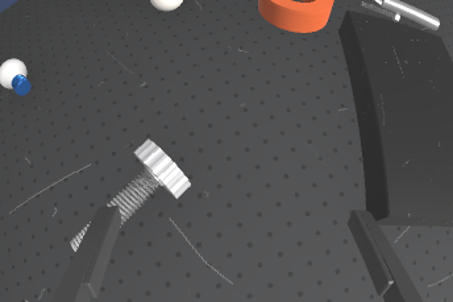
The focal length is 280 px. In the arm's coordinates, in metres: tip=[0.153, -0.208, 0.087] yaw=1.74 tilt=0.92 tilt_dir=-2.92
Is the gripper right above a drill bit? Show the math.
Drill bit: at (382, 1)
Going straight down, the gripper lands at: (236, 231)
Offset right in the picture ≈ 0.126 m
Offset up in the picture ≈ 0.175 m
Picture right, in the arm's axes = (cos(yaw), sin(yaw)) = (cos(1.74), sin(1.74)) = (-0.168, 0.986)
Picture up, in the arm's axes = (-sin(yaw), cos(yaw)) = (-0.986, -0.168)
Move = offset right × picture right + offset up × picture up = 0.126 × (-0.168, 0.986) + 0.175 × (-0.986, -0.168) = (-0.194, 0.095) m
New position = tip + move = (0.153, -0.208) + (-0.194, 0.095) = (-0.041, -0.113) m
Distance to move = √((-0.194)² + 0.095²) = 0.216 m
Lined up (within 0.02 m)? 0.216 ≥ 0.02, so no
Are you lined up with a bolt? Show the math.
Bolt: at (146, 183)
Going straight down, the gripper lands at: (236, 231)
Offset right in the picture ≈ -0.040 m
Offset up in the picture ≈ 0.018 m
Picture right, in the arm's axes = (cos(yaw), sin(yaw)) = (cos(1.74), sin(1.74)) = (-0.168, 0.986)
Picture up, in the arm's axes = (-sin(yaw), cos(yaw)) = (-0.986, -0.168)
Move = offset right × picture right + offset up × picture up = -0.040 × (-0.168, 0.986) + 0.018 × (-0.986, -0.168) = (-0.011, -0.042) m
New position = tip + move = (0.153, -0.208) + (-0.011, -0.042) = (0.142, -0.250) m
Distance to move = √((-0.011)² + (-0.042)²) = 0.043 m
Lined up (within 0.02 m)? 0.043 ≥ 0.02, so no
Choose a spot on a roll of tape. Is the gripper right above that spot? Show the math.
Roll of tape: at (293, 11)
Going straight down, the gripper lands at: (236, 231)
Offset right in the picture ≈ 0.039 m
Offset up in the picture ≈ 0.130 m
Picture right, in the arm's axes = (cos(yaw), sin(yaw)) = (cos(1.74), sin(1.74)) = (-0.168, 0.986)
Picture up, in the arm's axes = (-sin(yaw), cos(yaw)) = (-0.986, -0.168)
Move = offset right × picture right + offset up × picture up = 0.039 × (-0.168, 0.986) + 0.130 × (-0.986, -0.168) = (-0.135, 0.017) m
New position = tip + move = (0.153, -0.208) + (-0.135, 0.017) = (0.018, -0.191) m
Distance to move = √((-0.135)² + 0.017²) = 0.136 m
Lined up (within 0.02 m)? 0.136 ≥ 0.02, so no
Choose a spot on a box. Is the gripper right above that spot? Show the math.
Box: at (414, 127)
Going straight down, the gripper lands at: (236, 231)
Offset right in the picture ≈ 0.093 m
Offset up in the picture ≈ 0.047 m
Picture right, in the arm's axes = (cos(yaw), sin(yaw)) = (cos(1.74), sin(1.74)) = (-0.168, 0.986)
Picture up, in the arm's axes = (-sin(yaw), cos(yaw)) = (-0.986, -0.168)
Move = offset right × picture right + offset up × picture up = 0.093 × (-0.168, 0.986) + 0.047 × (-0.986, -0.168) = (-0.062, 0.084) m
New position = tip + move = (0.153, -0.208) + (-0.062, 0.084) = (0.091, -0.124) m
Distance to move = √((-0.062)² + 0.084²) = 0.104 m
Lined up (within 0.02 m)? 0.104 ≥ 0.02, so no
